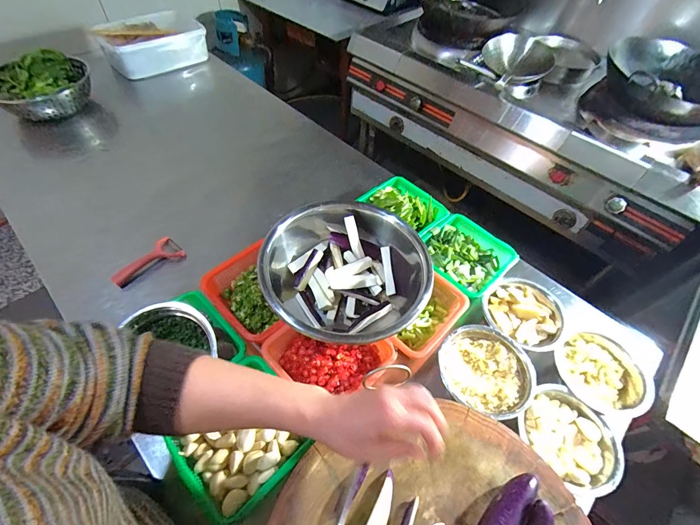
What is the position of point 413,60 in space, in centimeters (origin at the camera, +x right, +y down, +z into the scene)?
(27.0, -85.5, 145.0)

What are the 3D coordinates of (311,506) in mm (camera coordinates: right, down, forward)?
(-48, 305, 409)

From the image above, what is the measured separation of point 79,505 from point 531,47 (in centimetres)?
181.7

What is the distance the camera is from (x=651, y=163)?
1.066 meters

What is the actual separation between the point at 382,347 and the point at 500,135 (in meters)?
1.143

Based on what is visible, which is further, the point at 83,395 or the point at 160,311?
the point at 160,311

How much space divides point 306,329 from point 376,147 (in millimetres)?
1607

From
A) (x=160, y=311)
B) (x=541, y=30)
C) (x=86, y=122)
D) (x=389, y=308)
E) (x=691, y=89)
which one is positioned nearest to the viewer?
(x=160, y=311)

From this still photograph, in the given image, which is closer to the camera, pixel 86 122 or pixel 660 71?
pixel 86 122

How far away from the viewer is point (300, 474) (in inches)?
16.86

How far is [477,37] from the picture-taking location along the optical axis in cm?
147.9

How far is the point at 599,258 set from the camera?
1.331 meters

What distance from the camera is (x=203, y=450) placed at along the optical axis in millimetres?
459

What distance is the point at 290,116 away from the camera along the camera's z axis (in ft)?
3.503

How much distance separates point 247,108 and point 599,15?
1.817 metres

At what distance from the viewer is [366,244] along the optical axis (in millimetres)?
646

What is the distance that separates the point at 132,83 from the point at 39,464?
139.8cm

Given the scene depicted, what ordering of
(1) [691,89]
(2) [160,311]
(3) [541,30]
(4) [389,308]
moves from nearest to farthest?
(2) [160,311] < (4) [389,308] < (1) [691,89] < (3) [541,30]

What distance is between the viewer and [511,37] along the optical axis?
1.407 meters

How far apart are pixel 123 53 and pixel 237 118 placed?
1.362 ft

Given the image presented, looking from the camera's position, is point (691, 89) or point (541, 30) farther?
point (541, 30)

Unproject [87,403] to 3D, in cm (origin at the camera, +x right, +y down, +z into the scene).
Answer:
(-21.4, 11.5, 26.7)

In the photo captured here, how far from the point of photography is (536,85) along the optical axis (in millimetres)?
1358
